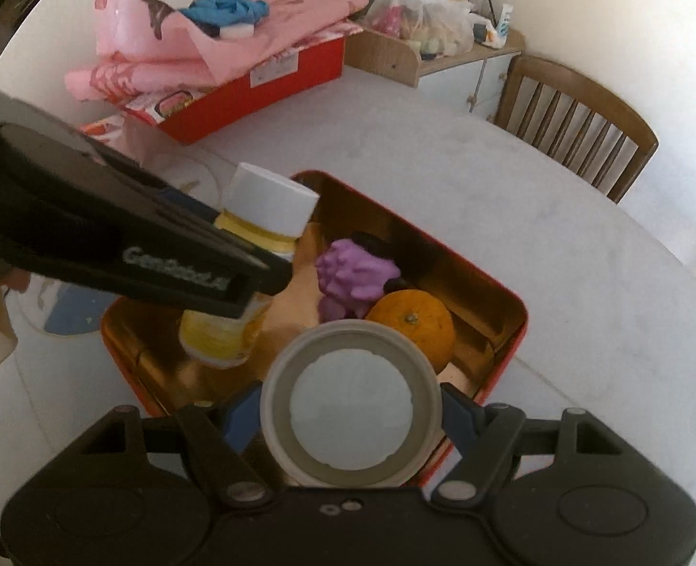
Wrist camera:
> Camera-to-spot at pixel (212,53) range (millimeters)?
About 230 mm.
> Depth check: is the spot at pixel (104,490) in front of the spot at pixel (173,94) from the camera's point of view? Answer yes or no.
Yes.
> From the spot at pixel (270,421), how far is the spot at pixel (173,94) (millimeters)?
About 281 mm.
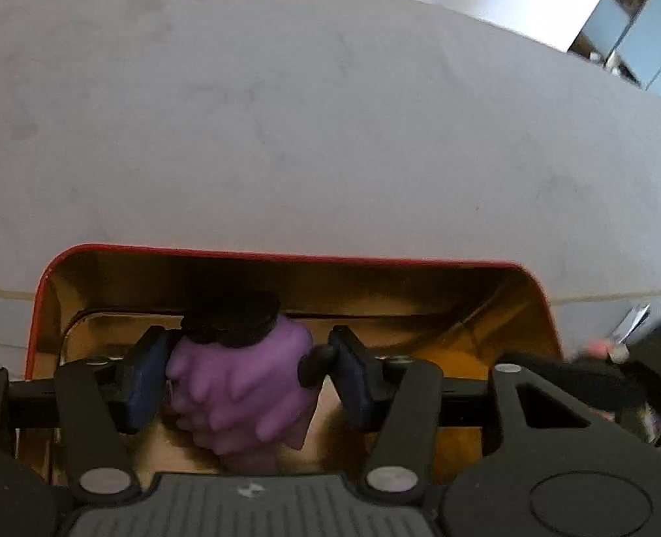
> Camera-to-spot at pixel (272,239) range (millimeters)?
About 230 mm.
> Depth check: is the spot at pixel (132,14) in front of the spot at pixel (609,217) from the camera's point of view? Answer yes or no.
Yes.
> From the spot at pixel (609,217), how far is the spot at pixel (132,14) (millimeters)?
About 387 mm.
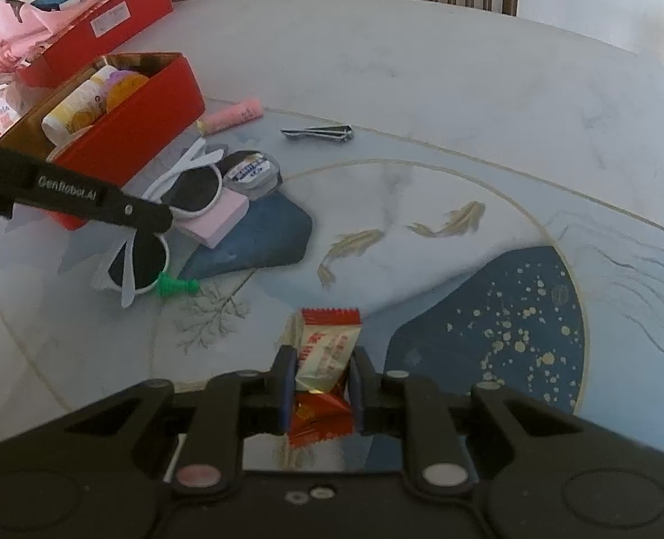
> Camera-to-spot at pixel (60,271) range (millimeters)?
About 284 mm.
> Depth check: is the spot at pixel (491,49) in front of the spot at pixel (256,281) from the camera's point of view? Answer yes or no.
No.
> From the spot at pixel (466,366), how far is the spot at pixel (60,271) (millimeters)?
About 301 mm.
